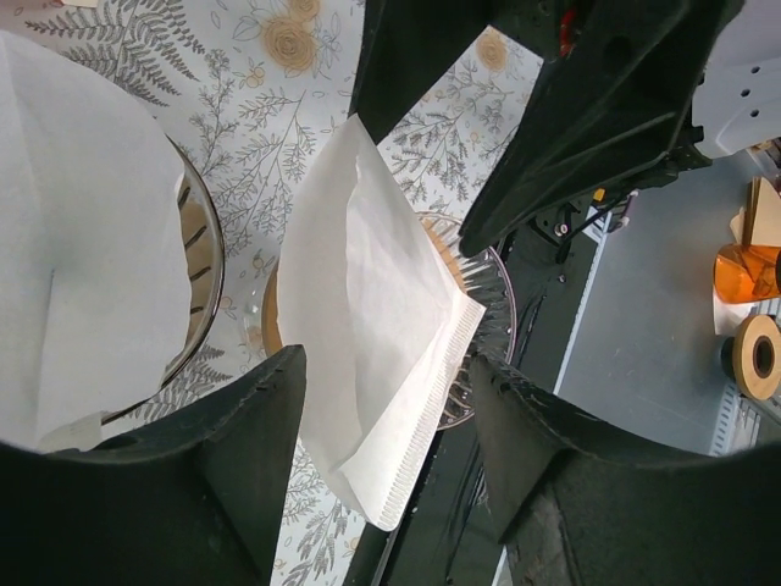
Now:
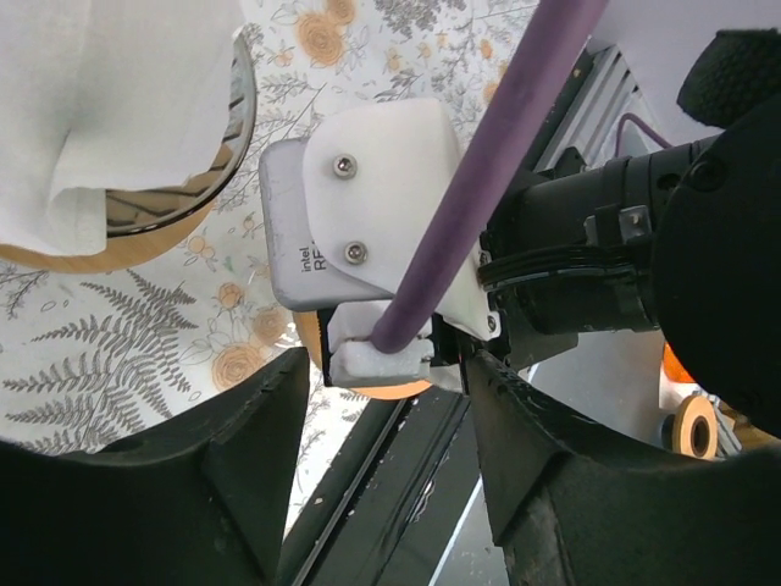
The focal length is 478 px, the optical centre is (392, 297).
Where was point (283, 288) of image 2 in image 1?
moved
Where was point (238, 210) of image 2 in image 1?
[245, 252]
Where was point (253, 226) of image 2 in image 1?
[262, 264]
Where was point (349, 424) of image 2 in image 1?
hidden
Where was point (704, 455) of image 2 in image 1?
[767, 378]
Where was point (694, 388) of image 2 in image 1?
[752, 307]
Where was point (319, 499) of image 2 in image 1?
hidden
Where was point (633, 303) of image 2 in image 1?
moved
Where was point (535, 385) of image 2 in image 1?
[579, 344]
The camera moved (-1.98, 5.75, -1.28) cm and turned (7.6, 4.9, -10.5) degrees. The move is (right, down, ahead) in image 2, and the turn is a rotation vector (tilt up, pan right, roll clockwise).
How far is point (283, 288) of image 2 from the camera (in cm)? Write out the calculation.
In image 1: it moved, so can't triangulate
Estimated depth ≈ 11.2 cm
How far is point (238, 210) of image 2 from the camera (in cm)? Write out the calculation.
In image 1: (245, 252)
Lens distortion: small
With the camera's turn undone = (245, 252) rotated by (-7.6, -4.9, 10.5) degrees = (206, 284)
Parallax in y = 284 - 210 = 74 px
Pixels from centre = 284 - 297 = -13 px
Depth = (focal length · move down - pixels from centre · move ahead) / parallax = (478 · 5.75 - (-13) · (-1.28)) / 74 = (2748.5 - 16.64) / 74 = 2731.86 / 74 = 36.9 cm
